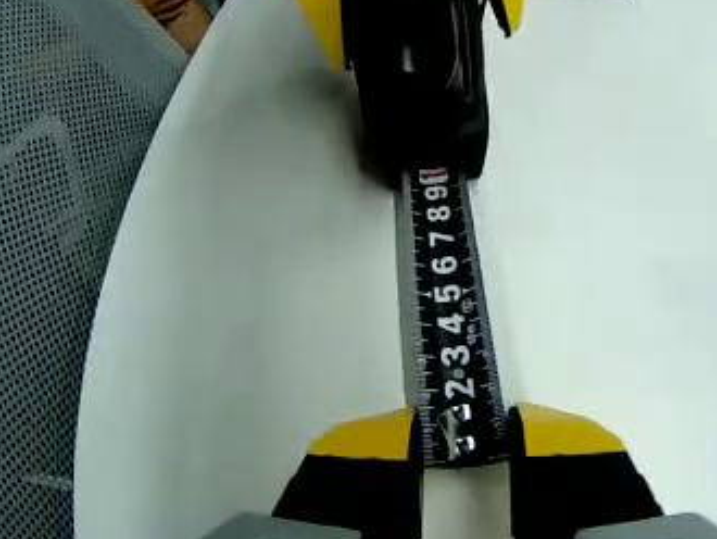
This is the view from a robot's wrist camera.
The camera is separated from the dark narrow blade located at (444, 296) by 137 mm.
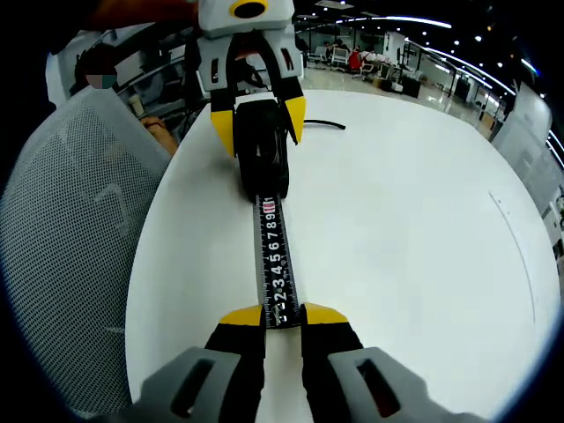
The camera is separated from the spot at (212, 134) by 292 mm.
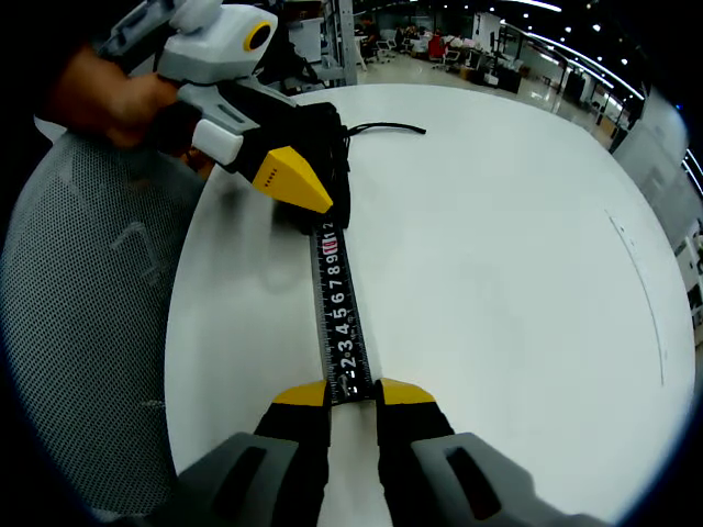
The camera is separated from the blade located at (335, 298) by 141 mm.
